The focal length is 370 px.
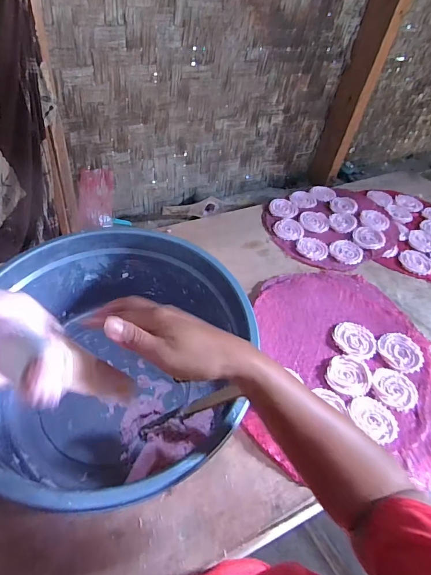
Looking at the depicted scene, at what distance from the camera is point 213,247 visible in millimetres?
931

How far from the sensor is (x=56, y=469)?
55.9 centimetres

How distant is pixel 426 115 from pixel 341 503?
1401 mm

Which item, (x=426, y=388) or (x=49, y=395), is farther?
(x=426, y=388)

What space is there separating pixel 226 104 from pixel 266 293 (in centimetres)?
53.5

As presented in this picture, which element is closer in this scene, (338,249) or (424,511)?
(424,511)

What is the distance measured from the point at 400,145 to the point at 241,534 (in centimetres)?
140.2

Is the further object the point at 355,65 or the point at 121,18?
the point at 355,65

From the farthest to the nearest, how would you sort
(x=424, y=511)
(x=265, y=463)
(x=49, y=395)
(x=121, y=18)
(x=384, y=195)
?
(x=384, y=195)
(x=121, y=18)
(x=265, y=463)
(x=424, y=511)
(x=49, y=395)

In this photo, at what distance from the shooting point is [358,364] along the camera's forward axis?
0.710 meters

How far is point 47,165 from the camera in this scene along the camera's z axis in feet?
2.299

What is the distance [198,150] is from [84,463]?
2.645ft

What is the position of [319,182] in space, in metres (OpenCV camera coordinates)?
(0.356, -0.371, 1.223)

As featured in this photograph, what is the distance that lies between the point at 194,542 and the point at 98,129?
2.706 ft

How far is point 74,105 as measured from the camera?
0.771 m

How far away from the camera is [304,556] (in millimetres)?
1297

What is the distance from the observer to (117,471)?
1.867 feet

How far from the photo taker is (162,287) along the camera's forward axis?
0.713 m

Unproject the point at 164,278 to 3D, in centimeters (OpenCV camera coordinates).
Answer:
(-9.9, -2.5, 69.4)

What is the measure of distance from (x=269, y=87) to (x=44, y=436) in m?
0.961

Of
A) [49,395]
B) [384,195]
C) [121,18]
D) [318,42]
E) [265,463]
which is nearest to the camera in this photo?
[49,395]

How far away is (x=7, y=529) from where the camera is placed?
0.513 metres

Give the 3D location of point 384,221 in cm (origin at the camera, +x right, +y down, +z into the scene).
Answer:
(45.7, -18.9, 99.2)
